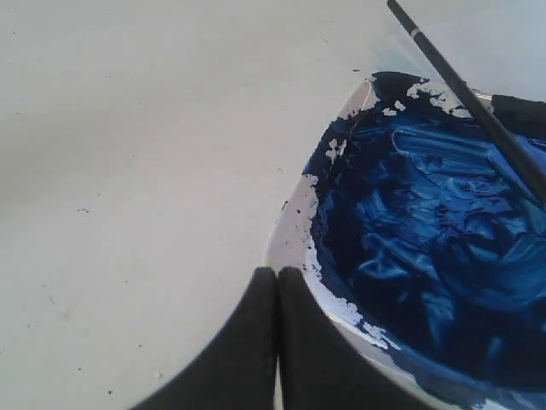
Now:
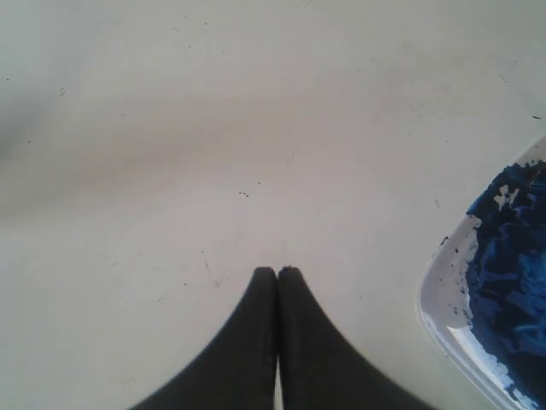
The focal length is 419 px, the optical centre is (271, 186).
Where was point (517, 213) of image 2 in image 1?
[347, 162]
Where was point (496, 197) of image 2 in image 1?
[327, 152]
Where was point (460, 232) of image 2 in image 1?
[299, 193]
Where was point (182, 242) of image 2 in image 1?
[19, 280]
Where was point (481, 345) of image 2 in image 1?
[331, 292]
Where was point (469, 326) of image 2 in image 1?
[318, 278]
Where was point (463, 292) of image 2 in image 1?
[310, 248]
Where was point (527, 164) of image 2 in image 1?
[349, 115]
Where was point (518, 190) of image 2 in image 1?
[345, 141]
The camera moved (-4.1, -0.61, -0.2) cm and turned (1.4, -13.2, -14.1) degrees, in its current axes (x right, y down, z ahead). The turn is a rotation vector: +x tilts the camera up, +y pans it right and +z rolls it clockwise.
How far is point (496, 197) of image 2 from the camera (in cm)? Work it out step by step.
Same point in image 1: (327, 152)
Lens distortion: small
Without the rotation = (327, 152) rotated by (-1.4, 13.2, 14.1) degrees = (435, 188)
Shift in x = 435 − 496 = -61 px
Pixels from centre = 435 − 271 = 164 px
Depth = (focal length × move right − pixels from centre × move ahead) ÷ shift = (419 × (-4.1) − 164 × (-0.2)) ÷ (-61) = (-1717.9 − (-32.8)) ÷ (-61) = -1685.1 ÷ (-61) = 27.6 cm
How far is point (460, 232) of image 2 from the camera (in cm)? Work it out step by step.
Same point in image 1: (299, 193)
Lens distortion: small
Without the rotation = (299, 193) rotated by (-1.4, 13.2, 14.1) degrees = (394, 223)
Shift in x = 394 − 460 = -66 px
Pixels from centre = 394 − 271 = 123 px
Depth = (focal length × move right − pixels from centre × move ahead) ÷ shift = (419 × (-4.1) − 123 × (-0.2)) ÷ (-66) = (-1717.9 − (-24.6)) ÷ (-66) = -1693.3 ÷ (-66) = 25.7 cm
